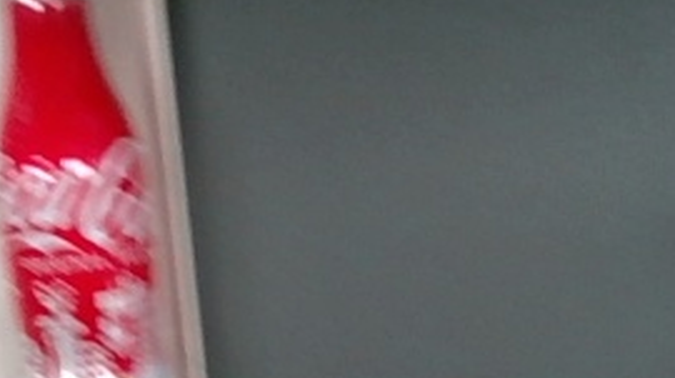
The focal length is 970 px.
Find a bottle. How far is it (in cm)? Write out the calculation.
Pixel: (76, 221)
Edge pixels: (0, 213), (146, 189)
Size in pixels = sqrt((146 - 0)**2 + (213 - 189)**2) = 148 px
Real size ~ 5.0 cm
Distance = focal length * real size / size in pixels = 970 * 5.0 / 148 = 32.8 cm
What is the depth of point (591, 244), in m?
0.372
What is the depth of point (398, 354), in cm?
37.8
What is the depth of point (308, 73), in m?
0.359
